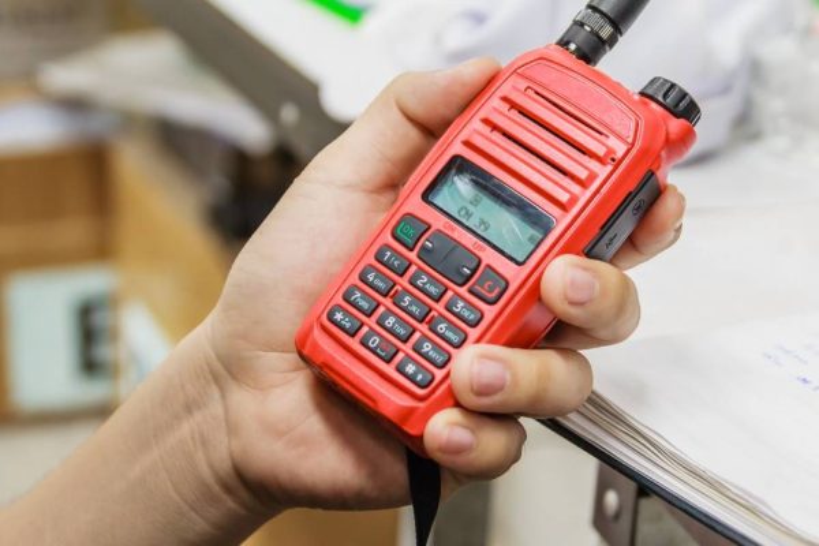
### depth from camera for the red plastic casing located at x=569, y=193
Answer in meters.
0.479 m.

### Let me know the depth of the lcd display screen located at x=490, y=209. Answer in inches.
19.3 in.

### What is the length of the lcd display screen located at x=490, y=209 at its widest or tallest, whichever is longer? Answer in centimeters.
3.3 cm.

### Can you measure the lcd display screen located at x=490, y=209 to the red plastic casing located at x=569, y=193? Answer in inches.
0.9 in.

